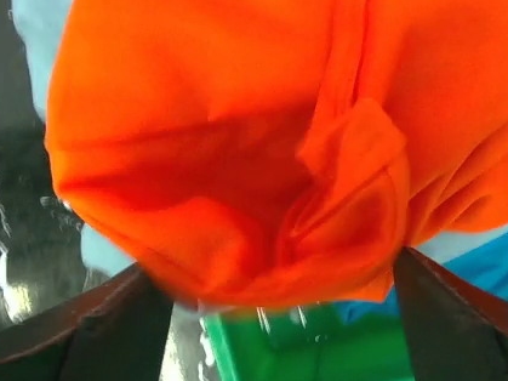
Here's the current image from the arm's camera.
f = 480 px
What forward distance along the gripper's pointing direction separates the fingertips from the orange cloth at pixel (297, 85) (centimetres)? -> ~2.9 centimetres
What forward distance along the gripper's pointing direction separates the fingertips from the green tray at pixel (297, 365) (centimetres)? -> ~2.9 centimetres
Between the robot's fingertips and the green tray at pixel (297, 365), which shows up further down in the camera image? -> the green tray at pixel (297, 365)
